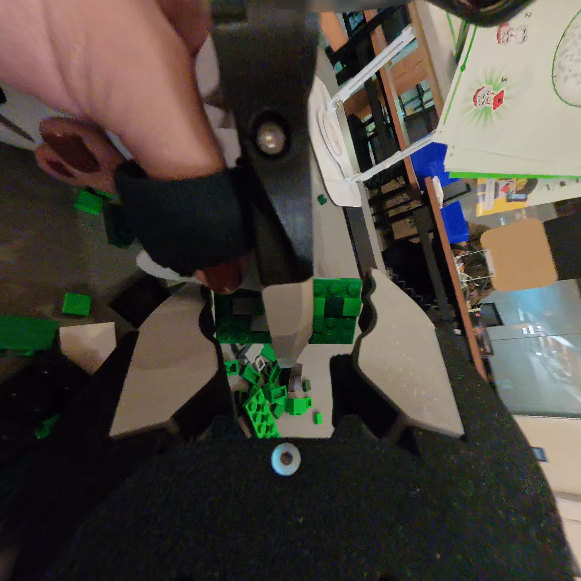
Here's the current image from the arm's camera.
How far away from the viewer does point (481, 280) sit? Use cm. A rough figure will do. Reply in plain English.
Point (481, 280) lies at roughly 138 cm from the camera.
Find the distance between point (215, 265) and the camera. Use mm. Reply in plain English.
The camera is separated from point (215, 265) by 68 mm.
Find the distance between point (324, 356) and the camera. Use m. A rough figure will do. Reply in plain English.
In this image, the depth of point (324, 356) is roughly 0.24 m.
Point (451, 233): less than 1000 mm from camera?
Nope.
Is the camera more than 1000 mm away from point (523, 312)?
Yep.
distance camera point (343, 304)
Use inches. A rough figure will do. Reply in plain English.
Point (343, 304) has a depth from the camera of 4 in.
